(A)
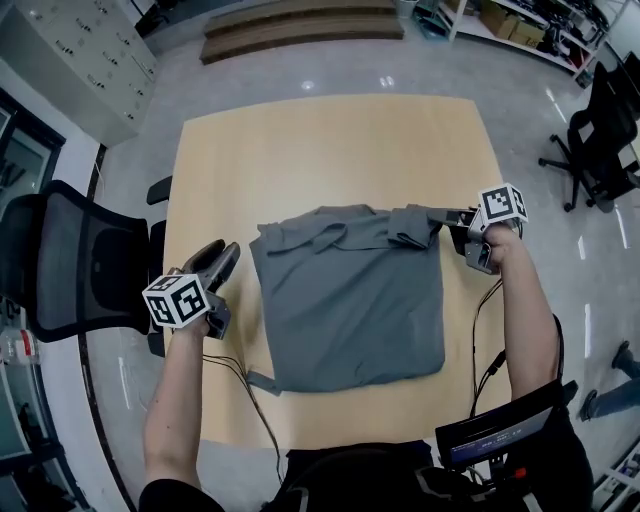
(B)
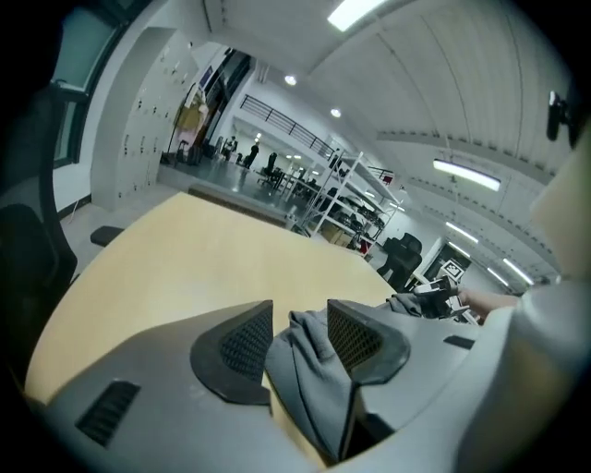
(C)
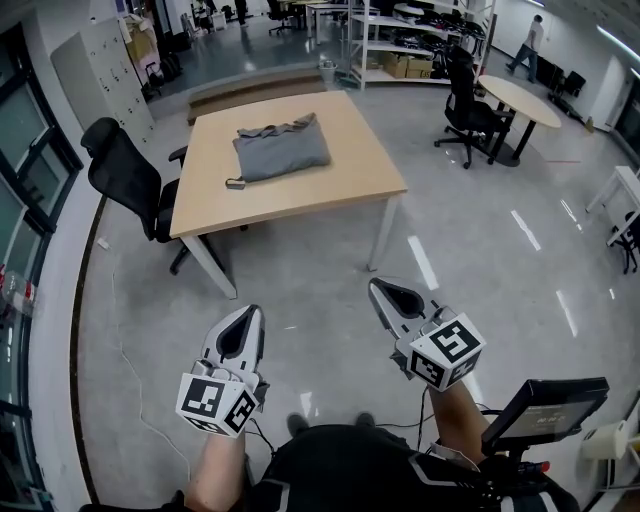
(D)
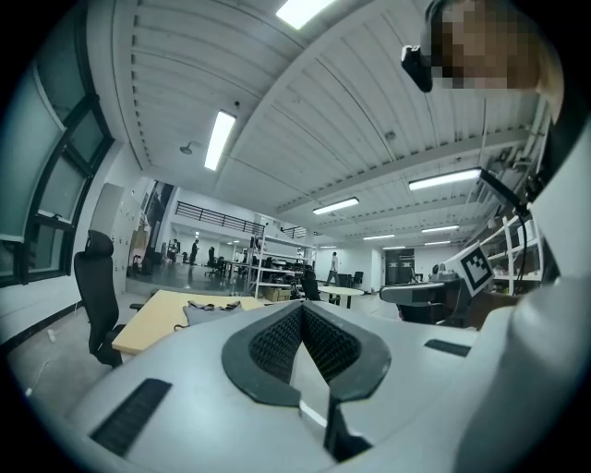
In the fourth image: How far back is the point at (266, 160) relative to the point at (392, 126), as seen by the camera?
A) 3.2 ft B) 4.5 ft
A

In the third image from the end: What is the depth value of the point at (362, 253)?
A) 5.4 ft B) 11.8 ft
B

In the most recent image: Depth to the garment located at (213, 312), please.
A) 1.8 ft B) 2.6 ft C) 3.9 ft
B

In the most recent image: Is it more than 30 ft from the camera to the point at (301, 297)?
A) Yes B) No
B

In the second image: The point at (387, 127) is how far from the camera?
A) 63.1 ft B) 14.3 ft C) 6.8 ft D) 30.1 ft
C

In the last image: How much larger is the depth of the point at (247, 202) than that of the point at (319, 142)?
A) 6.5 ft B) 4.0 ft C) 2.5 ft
A

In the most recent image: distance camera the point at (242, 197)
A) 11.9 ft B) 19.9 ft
A

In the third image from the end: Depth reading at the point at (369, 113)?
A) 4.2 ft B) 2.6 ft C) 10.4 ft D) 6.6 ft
D

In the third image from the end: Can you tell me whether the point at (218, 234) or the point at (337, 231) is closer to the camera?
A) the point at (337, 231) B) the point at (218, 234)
B

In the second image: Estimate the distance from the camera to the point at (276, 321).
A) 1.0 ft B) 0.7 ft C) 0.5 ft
B

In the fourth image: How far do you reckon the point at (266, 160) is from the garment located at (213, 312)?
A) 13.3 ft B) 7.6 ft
B

